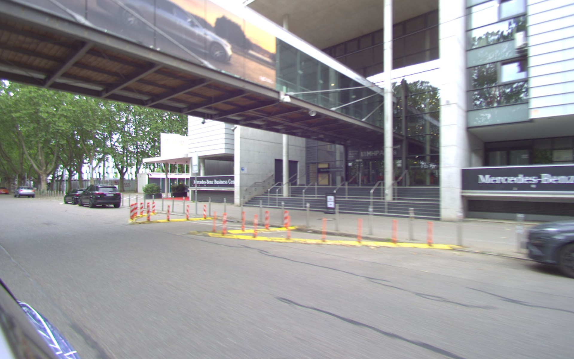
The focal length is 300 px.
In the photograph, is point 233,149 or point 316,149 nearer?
point 233,149

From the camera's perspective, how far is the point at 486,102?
14.4m

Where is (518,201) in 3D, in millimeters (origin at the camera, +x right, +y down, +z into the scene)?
(10800, 1024, 13626)

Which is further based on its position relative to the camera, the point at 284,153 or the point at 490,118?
the point at 284,153

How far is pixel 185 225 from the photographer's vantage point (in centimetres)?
1234

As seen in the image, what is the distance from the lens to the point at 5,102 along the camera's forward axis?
39.7 metres

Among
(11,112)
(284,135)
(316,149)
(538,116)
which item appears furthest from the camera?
(11,112)

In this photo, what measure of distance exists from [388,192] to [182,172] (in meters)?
53.0

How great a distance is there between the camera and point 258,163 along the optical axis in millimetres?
23874

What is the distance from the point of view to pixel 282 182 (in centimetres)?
2631

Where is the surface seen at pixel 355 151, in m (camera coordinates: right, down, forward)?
(6.17, -2.24, 25.21)

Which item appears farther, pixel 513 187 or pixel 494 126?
pixel 494 126

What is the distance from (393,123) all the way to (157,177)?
1813 inches

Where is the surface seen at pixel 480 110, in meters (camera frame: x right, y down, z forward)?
(9.50, -3.18, 14.30)

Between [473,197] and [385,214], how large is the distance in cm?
427

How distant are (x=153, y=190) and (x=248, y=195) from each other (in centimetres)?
1730

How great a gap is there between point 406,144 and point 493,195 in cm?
997

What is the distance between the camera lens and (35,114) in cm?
4136

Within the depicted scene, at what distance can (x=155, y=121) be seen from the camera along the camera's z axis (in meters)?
52.2

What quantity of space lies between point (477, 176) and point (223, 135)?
18.6 m

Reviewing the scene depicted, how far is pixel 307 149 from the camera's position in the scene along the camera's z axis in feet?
94.8

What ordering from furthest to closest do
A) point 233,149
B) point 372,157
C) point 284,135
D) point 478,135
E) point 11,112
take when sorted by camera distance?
point 11,112 → point 233,149 → point 372,157 → point 284,135 → point 478,135

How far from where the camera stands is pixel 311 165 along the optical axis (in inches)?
1119
